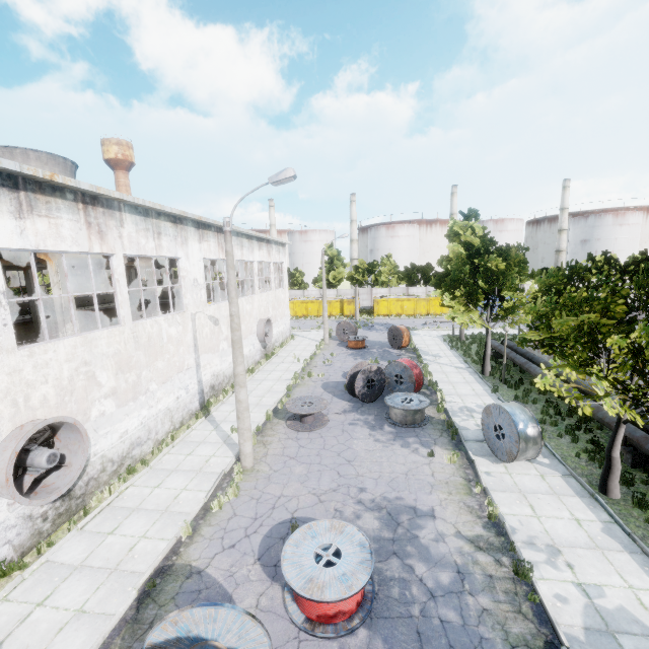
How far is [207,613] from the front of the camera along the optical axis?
5.08 meters

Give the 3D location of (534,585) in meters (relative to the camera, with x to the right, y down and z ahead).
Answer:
(4.65, 5.77, 7.18)

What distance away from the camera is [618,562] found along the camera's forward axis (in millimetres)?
7793

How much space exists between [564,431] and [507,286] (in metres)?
7.37

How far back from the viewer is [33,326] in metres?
24.0

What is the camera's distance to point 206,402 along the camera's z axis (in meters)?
17.8

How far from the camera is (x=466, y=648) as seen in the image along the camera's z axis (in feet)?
20.2

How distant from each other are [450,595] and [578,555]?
3606 mm

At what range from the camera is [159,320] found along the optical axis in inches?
552

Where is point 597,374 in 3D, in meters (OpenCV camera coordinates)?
(7.01, 1.29, 8.32)

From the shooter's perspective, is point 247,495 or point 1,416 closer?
point 1,416

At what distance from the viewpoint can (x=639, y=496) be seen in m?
9.91

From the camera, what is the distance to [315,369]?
23.6m

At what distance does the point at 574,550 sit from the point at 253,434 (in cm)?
1105

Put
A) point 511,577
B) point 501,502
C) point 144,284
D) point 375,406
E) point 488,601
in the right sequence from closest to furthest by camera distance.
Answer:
1. point 488,601
2. point 511,577
3. point 501,502
4. point 375,406
5. point 144,284

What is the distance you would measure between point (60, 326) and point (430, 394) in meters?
17.8

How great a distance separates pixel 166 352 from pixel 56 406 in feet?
17.0

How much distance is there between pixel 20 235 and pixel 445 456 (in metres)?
15.0

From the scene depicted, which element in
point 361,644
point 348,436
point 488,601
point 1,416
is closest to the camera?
point 361,644

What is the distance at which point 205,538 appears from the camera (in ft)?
29.3

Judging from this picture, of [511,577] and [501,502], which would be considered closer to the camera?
[511,577]

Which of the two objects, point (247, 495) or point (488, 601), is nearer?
point (488, 601)

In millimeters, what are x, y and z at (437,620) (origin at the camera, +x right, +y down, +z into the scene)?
(2326, 6081, 6676)
